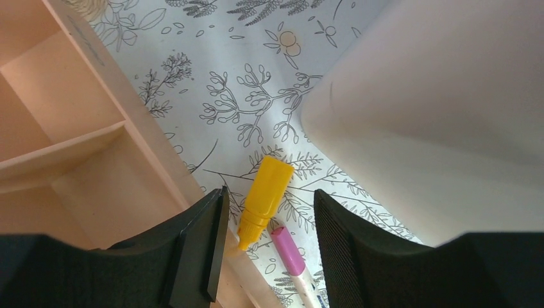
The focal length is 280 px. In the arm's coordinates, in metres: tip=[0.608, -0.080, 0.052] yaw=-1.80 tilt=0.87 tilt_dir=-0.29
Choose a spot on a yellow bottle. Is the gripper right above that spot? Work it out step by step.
Yellow bottle: pixel (274, 173)
Spot straight below the gripper: (267, 187)
Error right in the picture: about 0.004 m
Error up in the picture: about 0.009 m
Picture right, in the arm's axes = (cos(yaw), sin(yaw)) = (cos(-1.80), sin(-1.80)) = (-0.227, -0.974)
Picture up, in the arm's axes = (-sin(yaw), cos(yaw)) = (0.974, -0.227)
Move = error right * picture right + error up * picture up = 0.004 * (-0.227, -0.974) + 0.009 * (0.974, -0.227) = (0.008, -0.006) m
Goal = tip + move = (0.608, -0.080) + (0.008, -0.006) = (0.616, -0.086) m
Length of the move = sqrt(0.008^2 + (-0.006)^2) = 0.010 m
Lined up (within 0.02 m)? 0.010 < 0.02, so yes
